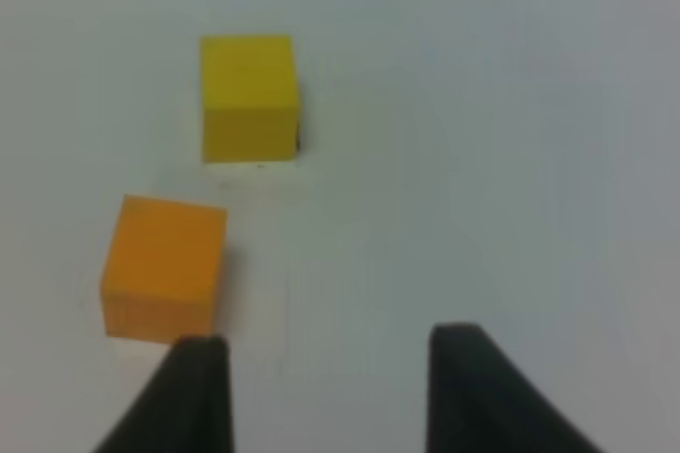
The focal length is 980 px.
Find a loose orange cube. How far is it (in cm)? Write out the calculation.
Location: (163, 268)
Endpoints: (153, 340), (172, 201)
Size in the image = sqrt((172 - 153)^2 + (340 - 201)^2) = 140 px
Real size: about 5.2 cm
Depth = focal length * real size / size in the image = 980 * 5.2 / 140 = 36.4 cm
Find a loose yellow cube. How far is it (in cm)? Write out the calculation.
Location: (248, 96)
Endpoints: (248, 35), (252, 162)
Size in the image = sqrt((252 - 248)^2 + (162 - 35)^2) = 127 px
Real size: about 5.5 cm
Depth = focal length * real size / size in the image = 980 * 5.5 / 127 = 42.4 cm
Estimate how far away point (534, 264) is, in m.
0.403
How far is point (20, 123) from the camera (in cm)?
43.6
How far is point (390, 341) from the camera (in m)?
0.378
